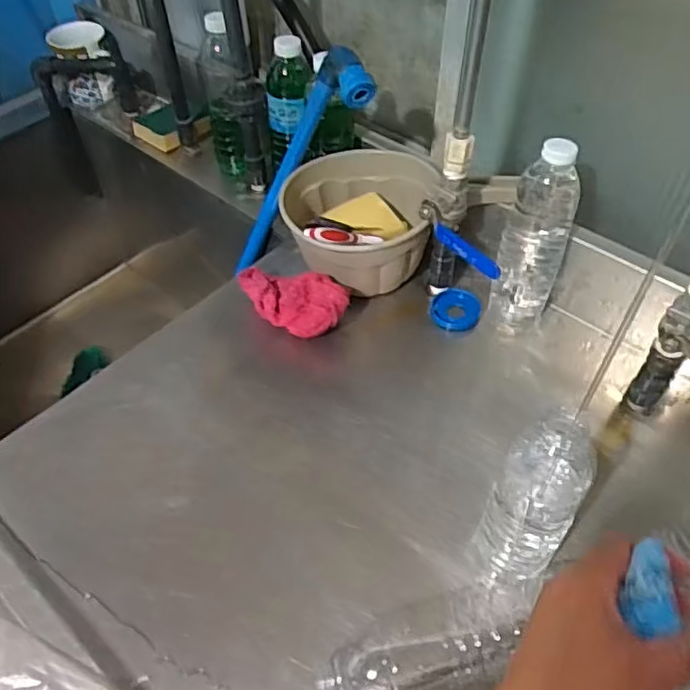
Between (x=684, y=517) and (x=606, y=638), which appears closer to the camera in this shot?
(x=606, y=638)

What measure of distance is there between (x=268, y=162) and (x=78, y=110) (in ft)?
1.35

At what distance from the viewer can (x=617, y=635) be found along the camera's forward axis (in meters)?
0.30

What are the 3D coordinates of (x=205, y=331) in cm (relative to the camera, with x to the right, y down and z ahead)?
(-15.9, -1.5, 71.6)

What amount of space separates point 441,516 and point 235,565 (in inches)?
7.61

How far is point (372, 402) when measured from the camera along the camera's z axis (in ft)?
2.19

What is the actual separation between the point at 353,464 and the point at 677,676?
1.189 feet

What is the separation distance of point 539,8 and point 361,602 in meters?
0.61

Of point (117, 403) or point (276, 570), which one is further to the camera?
point (117, 403)

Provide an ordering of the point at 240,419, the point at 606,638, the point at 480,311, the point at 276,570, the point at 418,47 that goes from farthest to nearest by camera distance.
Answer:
the point at 418,47
the point at 480,311
the point at 240,419
the point at 276,570
the point at 606,638

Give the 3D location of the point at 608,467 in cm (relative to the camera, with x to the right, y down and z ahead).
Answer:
(24.9, 11.6, 59.5)

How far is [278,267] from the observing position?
2.492 feet

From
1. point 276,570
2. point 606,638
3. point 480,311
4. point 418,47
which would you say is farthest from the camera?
point 418,47

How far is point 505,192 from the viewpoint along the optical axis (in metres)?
0.69

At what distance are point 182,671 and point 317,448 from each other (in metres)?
0.23

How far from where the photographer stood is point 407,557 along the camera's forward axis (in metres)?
0.56

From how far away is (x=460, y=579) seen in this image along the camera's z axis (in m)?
0.54

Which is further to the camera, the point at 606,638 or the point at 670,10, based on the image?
the point at 670,10

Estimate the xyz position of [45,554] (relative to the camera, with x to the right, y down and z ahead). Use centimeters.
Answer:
(-26.3, 18.4, 55.3)

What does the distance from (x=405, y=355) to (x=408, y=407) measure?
6.9 centimetres

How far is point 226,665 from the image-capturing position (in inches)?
19.60

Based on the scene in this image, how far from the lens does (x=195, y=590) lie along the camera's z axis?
54.5cm

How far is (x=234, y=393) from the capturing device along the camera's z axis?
664 mm
